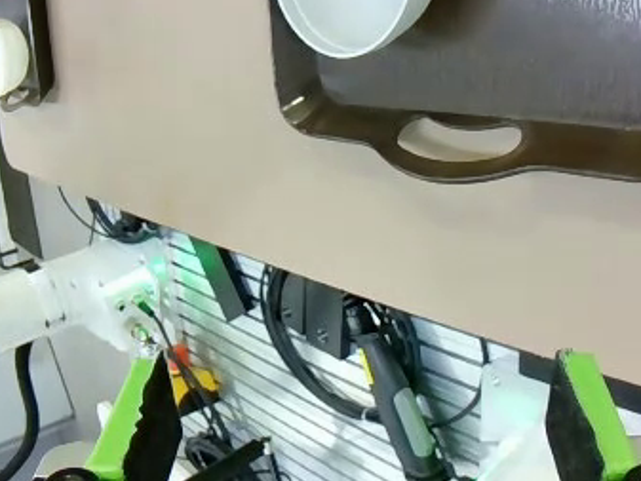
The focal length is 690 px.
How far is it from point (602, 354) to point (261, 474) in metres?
0.745

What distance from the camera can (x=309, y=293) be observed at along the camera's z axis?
78.3 cm

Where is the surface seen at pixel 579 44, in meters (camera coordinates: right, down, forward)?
(0.129, -0.096, 0.318)

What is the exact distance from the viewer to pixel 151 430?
0.124 m

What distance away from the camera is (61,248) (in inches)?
148.20

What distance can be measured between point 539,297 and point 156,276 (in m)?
0.788

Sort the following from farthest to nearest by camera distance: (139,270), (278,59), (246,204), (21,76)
(139,270)
(21,76)
(246,204)
(278,59)

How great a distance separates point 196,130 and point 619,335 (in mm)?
406

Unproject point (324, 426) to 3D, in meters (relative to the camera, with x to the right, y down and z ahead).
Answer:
(0.004, 0.243, 0.878)

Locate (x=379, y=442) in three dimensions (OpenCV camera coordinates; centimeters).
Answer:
(6.8, 24.0, 79.7)

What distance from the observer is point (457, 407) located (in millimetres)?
681

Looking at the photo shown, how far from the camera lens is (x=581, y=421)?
112 mm

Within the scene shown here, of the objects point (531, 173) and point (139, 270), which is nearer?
point (531, 173)

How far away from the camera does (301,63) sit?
460mm

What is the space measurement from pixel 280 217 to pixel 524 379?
0.267 m

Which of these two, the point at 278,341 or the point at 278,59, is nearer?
the point at 278,59

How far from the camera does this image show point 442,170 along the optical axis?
365 millimetres

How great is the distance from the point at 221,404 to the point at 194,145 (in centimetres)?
57.7

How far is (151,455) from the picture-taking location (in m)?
0.122

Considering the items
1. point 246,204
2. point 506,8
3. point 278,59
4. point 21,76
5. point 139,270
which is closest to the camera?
point 506,8

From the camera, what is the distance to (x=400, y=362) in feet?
2.285

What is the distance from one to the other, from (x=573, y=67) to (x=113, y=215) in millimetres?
901
